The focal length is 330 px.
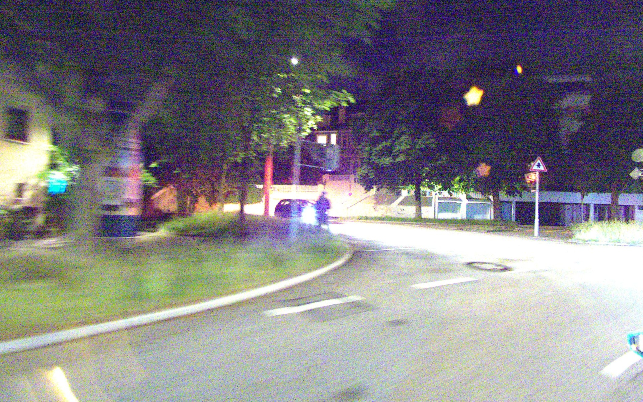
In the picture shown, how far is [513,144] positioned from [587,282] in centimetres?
1995

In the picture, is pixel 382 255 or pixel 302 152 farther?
pixel 302 152

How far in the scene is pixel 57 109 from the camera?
5509 mm

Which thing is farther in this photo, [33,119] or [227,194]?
[227,194]

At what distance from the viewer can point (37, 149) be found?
12860 mm

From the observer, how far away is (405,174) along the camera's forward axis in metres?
28.1

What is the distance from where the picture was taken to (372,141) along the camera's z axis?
27715 mm

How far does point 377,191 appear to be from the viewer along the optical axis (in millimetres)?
37592

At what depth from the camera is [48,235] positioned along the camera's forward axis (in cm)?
1164

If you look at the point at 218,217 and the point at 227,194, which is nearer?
the point at 218,217

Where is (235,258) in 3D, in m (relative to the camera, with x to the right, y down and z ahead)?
(-1.86, 1.12, 6.98)

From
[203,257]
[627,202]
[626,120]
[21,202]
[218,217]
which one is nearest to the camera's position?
[203,257]

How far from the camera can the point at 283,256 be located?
7322 mm

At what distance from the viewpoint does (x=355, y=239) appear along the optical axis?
12.3m

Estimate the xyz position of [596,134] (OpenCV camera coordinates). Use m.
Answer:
(19.25, -4.70, 23.27)

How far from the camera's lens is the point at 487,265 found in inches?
325

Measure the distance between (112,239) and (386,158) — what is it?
2293cm

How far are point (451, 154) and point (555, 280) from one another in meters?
19.7

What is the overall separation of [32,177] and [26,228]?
2.55 m

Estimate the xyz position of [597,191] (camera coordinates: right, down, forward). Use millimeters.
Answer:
(28002, -1161, 33714)

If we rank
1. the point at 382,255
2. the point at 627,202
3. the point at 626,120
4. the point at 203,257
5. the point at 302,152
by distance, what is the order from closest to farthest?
the point at 203,257 → the point at 382,255 → the point at 626,120 → the point at 627,202 → the point at 302,152

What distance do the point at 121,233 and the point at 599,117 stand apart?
31.3m

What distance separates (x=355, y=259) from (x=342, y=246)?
76cm
